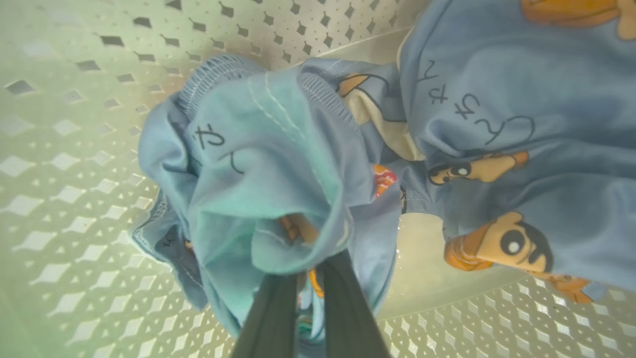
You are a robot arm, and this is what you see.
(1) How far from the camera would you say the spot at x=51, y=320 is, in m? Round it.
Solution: 0.08 m
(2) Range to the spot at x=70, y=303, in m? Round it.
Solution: 0.09 m
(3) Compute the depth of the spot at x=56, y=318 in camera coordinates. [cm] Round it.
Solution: 8 cm
